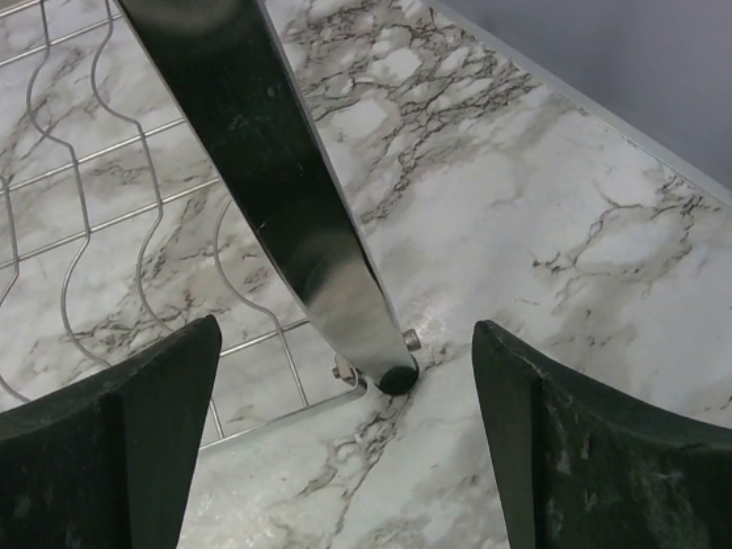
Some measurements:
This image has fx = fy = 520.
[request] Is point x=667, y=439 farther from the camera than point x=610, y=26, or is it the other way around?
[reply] point x=610, y=26
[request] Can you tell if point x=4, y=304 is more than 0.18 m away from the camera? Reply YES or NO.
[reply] YES
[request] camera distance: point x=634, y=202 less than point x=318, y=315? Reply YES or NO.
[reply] NO
